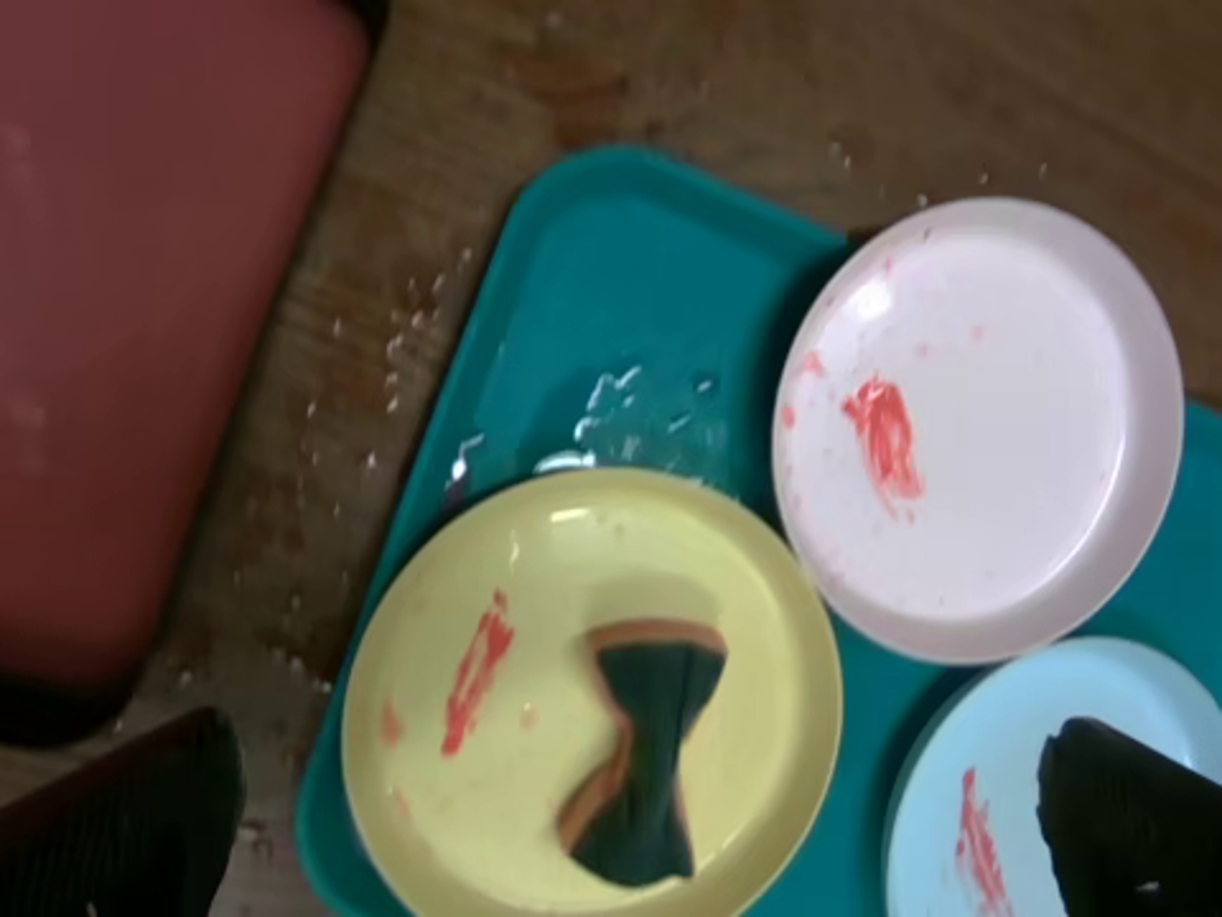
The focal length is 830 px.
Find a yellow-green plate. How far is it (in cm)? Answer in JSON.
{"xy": [599, 548], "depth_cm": 32.0}
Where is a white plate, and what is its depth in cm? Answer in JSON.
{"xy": [983, 332], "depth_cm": 34.8}
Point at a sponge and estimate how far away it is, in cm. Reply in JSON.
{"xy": [660, 658], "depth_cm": 30.0}
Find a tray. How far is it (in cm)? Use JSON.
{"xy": [655, 278], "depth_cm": 32.5}
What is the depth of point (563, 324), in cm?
31.6
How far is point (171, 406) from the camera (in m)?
0.28
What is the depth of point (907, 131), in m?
0.36
